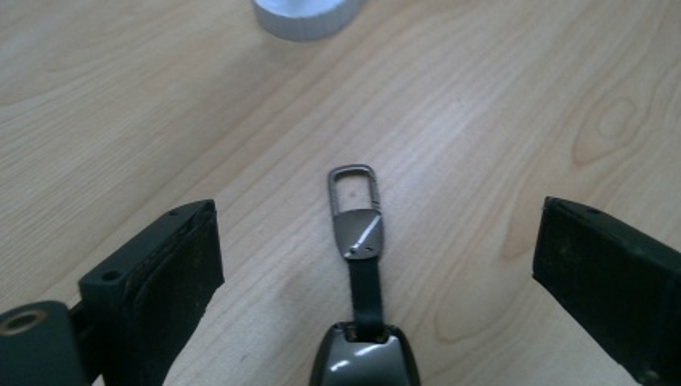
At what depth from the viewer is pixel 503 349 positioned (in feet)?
0.436

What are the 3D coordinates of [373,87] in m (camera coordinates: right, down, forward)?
(0.016, -0.052, 0.173)

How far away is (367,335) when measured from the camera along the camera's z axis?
0.123 m

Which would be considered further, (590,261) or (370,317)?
(370,317)

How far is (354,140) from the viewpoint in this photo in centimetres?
16.5

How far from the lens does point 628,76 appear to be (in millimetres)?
168

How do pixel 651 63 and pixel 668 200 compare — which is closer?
pixel 668 200

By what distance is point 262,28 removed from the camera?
189mm

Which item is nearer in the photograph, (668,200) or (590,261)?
(590,261)

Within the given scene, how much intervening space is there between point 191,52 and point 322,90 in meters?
0.076

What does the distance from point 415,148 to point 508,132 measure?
0.044 metres

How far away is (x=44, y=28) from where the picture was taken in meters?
0.197

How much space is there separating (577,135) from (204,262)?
0.166 metres

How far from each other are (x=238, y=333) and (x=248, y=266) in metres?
0.027

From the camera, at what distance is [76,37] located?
19.4 centimetres

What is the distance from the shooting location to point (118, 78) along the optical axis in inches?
7.23

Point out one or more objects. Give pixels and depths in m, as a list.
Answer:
- key fob (365,338): 0.122 m
- grey metal clip (354,211): 0.145 m

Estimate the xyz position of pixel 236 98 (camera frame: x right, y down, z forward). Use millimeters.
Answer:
(-52, -48, 176)
